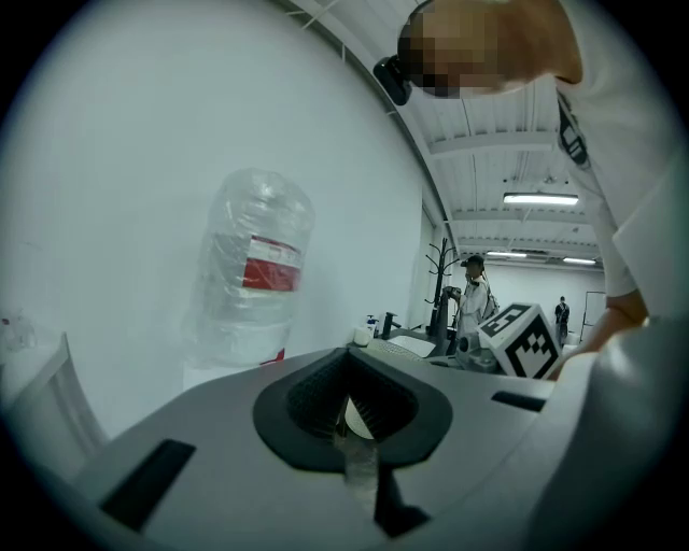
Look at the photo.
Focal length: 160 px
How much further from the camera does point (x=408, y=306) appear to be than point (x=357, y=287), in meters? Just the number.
0.8
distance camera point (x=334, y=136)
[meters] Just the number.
0.7
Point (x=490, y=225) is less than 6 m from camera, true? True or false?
True.
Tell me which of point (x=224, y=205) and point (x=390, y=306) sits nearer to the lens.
point (x=224, y=205)
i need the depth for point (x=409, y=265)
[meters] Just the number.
1.6
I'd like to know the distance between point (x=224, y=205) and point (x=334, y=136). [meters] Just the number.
0.8
